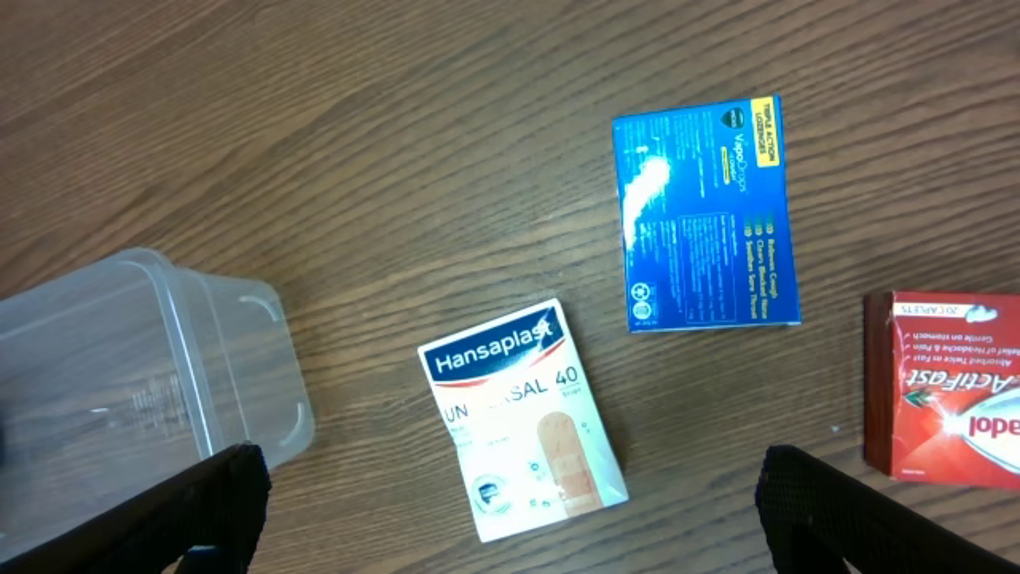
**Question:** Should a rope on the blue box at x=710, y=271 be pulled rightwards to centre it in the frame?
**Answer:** no

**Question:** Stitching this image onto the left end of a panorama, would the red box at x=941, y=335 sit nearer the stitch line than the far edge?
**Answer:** yes

